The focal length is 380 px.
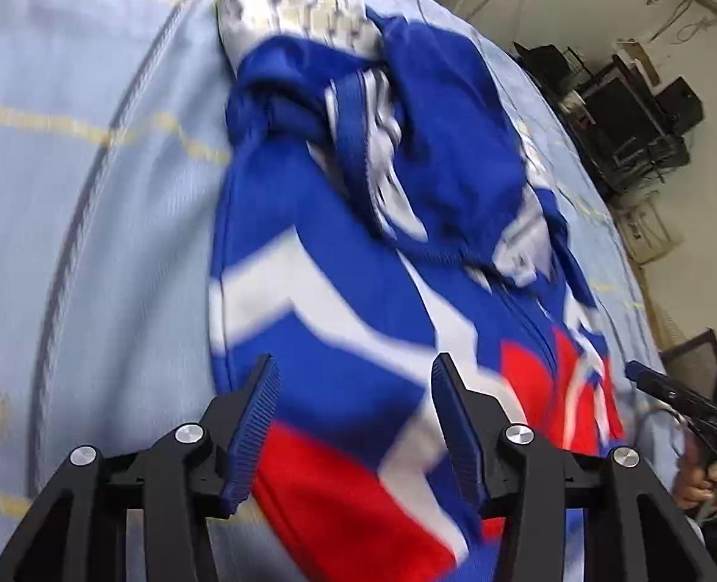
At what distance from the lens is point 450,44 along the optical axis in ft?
0.855

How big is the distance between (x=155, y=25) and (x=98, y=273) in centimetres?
17.1

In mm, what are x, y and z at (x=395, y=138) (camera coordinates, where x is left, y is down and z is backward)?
(-22, -89, -207)

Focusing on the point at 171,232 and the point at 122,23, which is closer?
the point at 171,232

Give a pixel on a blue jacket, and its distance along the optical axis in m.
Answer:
[367, 231], 0.192 m

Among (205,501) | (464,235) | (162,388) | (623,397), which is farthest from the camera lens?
(623,397)

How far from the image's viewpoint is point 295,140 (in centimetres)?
18.3

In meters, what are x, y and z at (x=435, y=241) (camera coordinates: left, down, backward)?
(-0.046, -0.029, -0.219)

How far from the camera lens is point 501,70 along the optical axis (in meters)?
0.581

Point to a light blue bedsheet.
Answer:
[19, 193]

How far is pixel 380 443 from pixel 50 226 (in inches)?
5.89

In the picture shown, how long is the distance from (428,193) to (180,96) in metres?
0.152

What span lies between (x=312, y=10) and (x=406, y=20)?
0.077 meters

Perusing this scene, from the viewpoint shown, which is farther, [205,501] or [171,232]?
[171,232]

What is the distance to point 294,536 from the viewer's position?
10.7cm

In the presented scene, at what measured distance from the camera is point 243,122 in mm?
160

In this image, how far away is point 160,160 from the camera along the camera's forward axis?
137 millimetres

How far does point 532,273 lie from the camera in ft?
0.892

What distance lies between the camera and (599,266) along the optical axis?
0.409m
